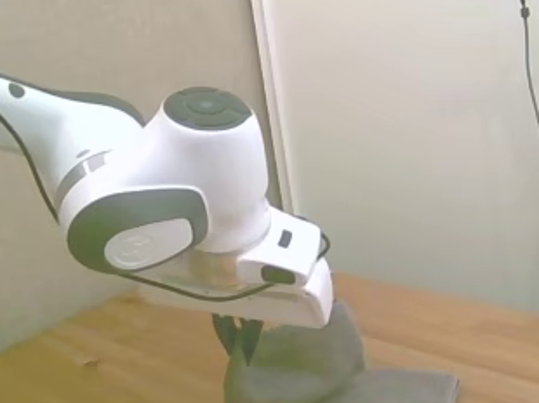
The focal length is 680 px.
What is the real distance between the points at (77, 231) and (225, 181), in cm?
11.9
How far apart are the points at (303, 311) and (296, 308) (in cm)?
0.8
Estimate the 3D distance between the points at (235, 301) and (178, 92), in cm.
23.2
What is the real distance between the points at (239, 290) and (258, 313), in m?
0.035
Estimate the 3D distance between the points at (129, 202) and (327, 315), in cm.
24.2
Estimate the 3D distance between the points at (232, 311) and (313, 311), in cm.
8.8
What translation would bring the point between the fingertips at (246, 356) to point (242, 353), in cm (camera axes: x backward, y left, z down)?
0.8, 0.3, -0.6
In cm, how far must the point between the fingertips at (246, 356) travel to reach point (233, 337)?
5.0
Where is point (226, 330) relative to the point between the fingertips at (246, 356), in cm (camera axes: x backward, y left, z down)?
4.4, 1.6, -4.0
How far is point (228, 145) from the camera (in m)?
0.537
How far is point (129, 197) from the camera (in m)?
0.520
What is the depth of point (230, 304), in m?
0.687
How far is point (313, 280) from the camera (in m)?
0.640
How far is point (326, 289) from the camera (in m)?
0.656
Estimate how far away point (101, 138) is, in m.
0.567
